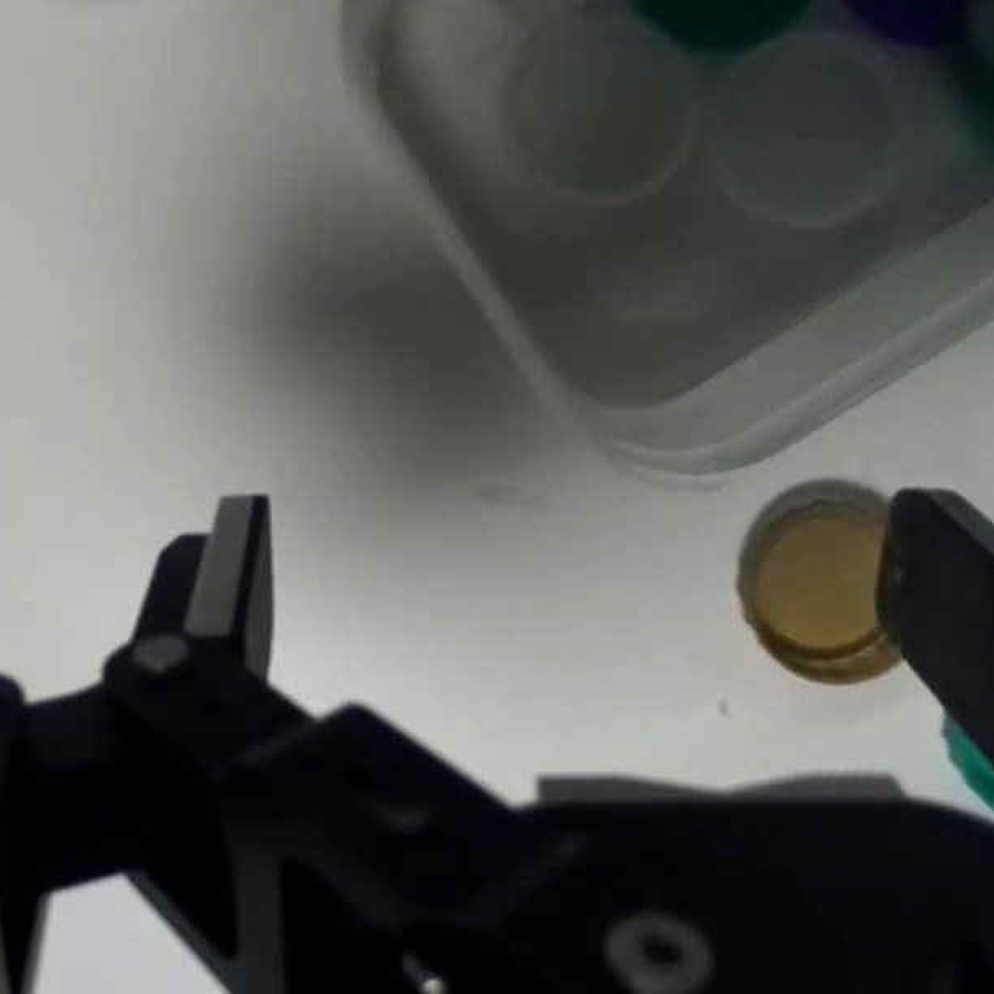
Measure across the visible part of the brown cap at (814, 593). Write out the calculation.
Real span ≈ 4.5 cm
Edge pixels: (806, 482), (822, 681)
Apparent span = sqrt((822 - 806)^2 + (681 - 482)^2) = 200 px
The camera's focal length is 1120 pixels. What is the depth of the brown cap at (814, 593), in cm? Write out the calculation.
Distance = focal length * real span / apparent span = 1120 * 4.5 / 200 = 25.2 cm
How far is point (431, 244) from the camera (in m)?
0.245
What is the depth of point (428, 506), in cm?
25.0
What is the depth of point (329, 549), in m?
0.252
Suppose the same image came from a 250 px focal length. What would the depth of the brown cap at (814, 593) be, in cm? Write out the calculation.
Distance = focal length * real span / apparent span = 250 * 4.5 / 200 = 5.6 cm
